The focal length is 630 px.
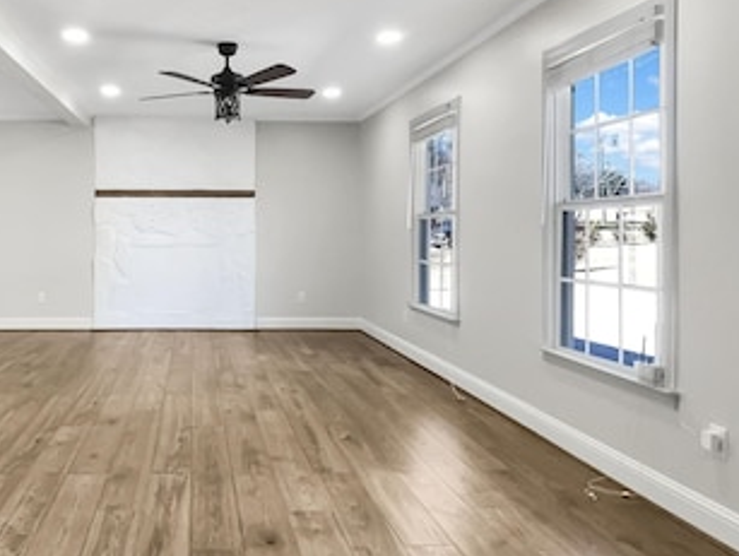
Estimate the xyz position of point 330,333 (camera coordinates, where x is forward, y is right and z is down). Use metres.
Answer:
(7.62, -0.55, 0.64)

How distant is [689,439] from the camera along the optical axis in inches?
118

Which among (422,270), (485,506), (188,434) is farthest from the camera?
(422,270)

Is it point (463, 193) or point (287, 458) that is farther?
point (463, 193)

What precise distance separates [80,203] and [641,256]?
5.88m

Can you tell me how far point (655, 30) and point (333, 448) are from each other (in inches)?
98.2

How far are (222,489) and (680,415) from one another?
6.36 ft

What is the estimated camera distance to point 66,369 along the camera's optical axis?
4.97 m

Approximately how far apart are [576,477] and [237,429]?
68.3 inches

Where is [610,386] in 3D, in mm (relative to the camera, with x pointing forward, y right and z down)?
(3427, 1064, 497)

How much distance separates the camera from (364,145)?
7.54 metres

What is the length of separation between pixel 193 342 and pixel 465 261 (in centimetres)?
312

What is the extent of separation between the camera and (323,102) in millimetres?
6625

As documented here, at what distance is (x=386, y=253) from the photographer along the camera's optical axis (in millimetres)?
6923

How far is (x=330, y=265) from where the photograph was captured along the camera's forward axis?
777 cm

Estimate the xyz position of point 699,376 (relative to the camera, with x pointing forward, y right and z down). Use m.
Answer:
(2.95, 1.23, 0.37)

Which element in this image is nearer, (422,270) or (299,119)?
(422,270)

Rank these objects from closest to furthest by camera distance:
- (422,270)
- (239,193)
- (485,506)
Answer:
1. (485,506)
2. (422,270)
3. (239,193)

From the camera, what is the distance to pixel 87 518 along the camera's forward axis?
2360mm

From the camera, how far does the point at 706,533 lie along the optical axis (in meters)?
2.88

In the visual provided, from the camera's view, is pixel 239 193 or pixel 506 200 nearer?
pixel 506 200

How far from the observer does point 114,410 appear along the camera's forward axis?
152 inches

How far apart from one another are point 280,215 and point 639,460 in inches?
200
